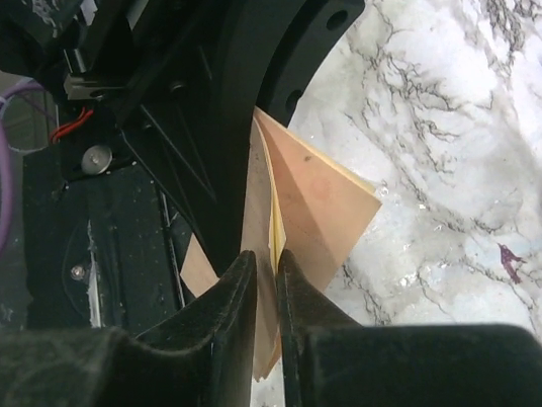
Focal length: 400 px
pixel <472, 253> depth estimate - 27.1 centimetres
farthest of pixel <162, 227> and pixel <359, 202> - Pixel <162, 227>
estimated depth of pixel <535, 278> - 25.6 centimetres
